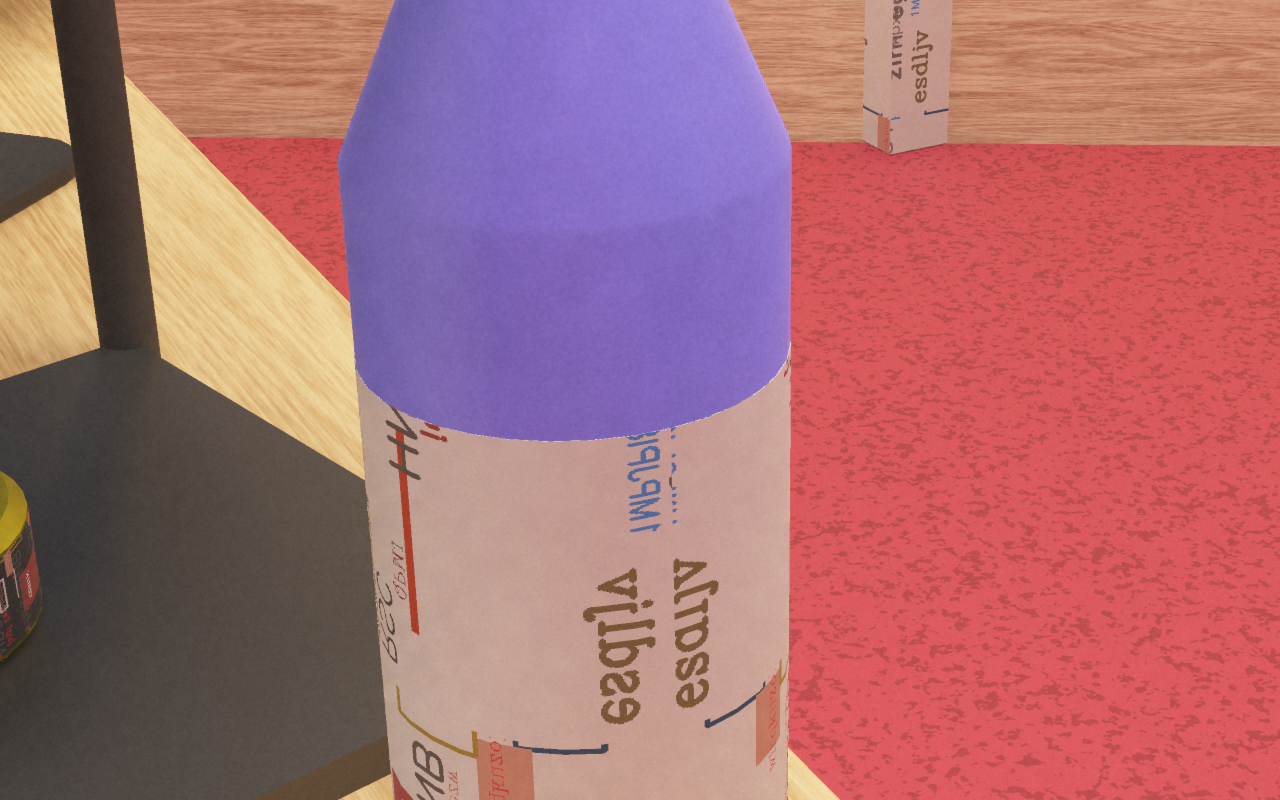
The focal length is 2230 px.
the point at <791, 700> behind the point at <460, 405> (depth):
1.4 meters
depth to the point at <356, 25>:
2.9 meters
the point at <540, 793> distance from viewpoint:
0.4 meters
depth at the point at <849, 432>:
2.2 meters
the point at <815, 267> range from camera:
2.5 meters
